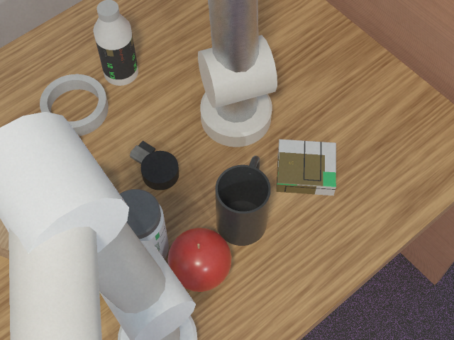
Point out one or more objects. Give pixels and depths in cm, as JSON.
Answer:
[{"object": "box", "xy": [306, 167], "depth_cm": 97.3}, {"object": "plug", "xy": [141, 151], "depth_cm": 100.8}]

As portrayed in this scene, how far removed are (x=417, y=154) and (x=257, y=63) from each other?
0.934 feet

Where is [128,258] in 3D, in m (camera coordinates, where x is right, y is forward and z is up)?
(-0.080, 0.562, -0.072)

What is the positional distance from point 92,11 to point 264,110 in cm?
35.8

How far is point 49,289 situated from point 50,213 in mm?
46

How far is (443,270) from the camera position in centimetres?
158.2

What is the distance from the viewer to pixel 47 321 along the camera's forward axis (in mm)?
416

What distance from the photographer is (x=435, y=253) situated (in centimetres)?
156.7

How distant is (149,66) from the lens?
1.09 meters

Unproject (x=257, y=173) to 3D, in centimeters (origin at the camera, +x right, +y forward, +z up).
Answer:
(3.9, 89.4, -0.5)

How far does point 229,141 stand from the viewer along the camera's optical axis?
39.56 inches

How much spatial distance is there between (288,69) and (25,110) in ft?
1.34

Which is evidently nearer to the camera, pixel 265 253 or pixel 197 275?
pixel 197 275

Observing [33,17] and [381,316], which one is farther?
[381,316]

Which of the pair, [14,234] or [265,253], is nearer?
[14,234]

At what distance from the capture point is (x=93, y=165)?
45.8 cm

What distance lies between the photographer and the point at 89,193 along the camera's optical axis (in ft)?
1.42

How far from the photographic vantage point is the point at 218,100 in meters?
0.92
